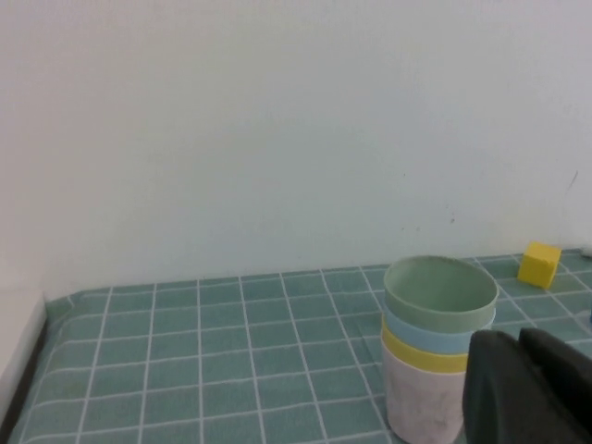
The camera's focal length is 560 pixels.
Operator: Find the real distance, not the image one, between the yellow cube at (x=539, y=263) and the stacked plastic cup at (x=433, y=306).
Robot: Approximately 27.7 cm.
